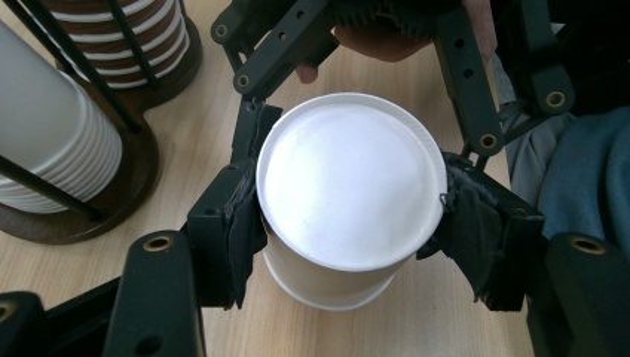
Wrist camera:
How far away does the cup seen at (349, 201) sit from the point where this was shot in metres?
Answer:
Estimated at 0.084 m.
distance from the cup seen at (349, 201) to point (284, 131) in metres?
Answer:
It's about 0.027 m.
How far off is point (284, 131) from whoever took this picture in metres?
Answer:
It's about 0.091 m away.
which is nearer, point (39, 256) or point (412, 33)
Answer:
The nearer one is point (412, 33).
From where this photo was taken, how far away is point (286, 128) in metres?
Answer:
Roughly 0.091 m from the viewpoint.
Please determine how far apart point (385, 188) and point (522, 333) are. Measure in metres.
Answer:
Somewhere around 0.190 m.
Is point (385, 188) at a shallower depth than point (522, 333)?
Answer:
yep
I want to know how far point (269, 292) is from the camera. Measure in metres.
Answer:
About 0.201 m.
